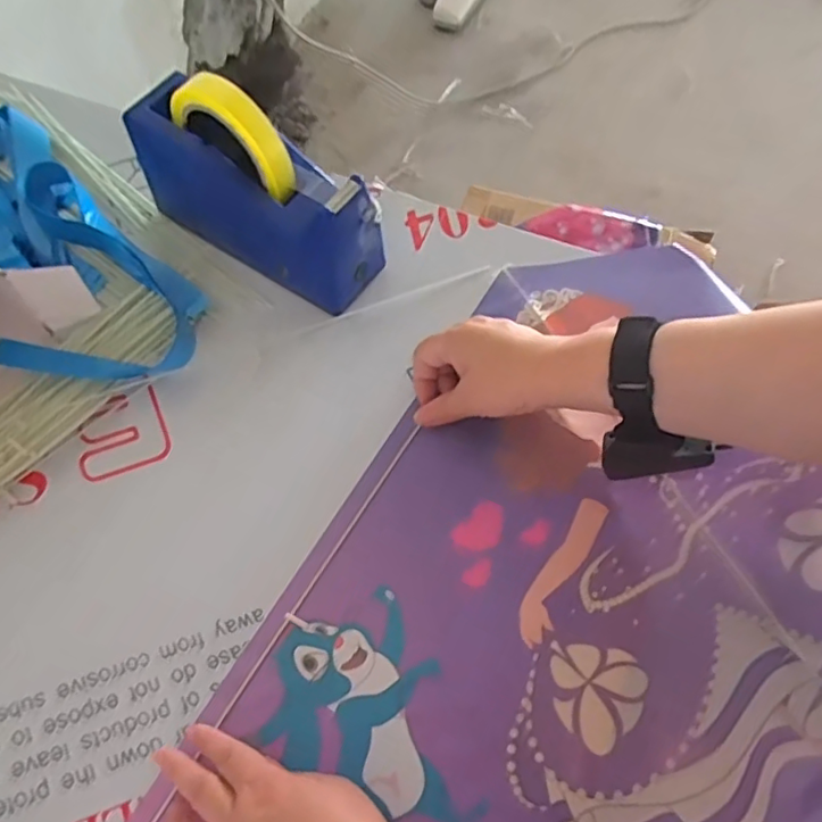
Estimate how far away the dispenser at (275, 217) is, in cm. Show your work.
Edge pixels: (135, 102), (375, 279)
Real span ≈ 23.5 cm
Apparent span = √((375 − 135)² + (279 − 102)²) = 298 px
Focal length ≈ 660 px
Distance from the camera = focal length × real span / apparent span = 660 × 23.5 / 298 = 52.0 cm
